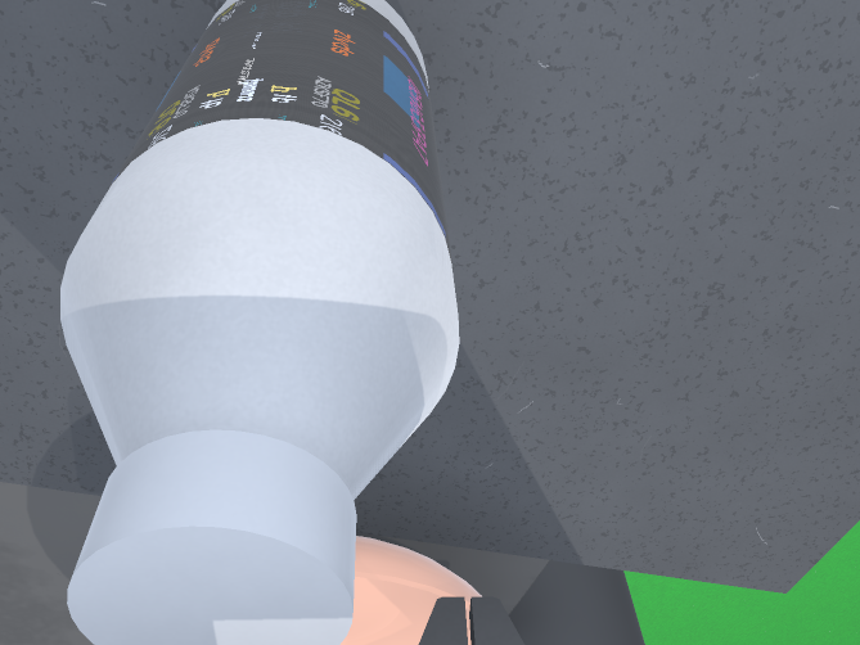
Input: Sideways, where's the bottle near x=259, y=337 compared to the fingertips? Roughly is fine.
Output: Left by 26 millimeters
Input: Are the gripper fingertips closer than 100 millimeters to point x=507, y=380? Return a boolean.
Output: False
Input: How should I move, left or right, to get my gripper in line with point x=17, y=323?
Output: Left
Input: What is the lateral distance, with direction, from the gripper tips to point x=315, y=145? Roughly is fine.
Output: Left by 21 millimeters
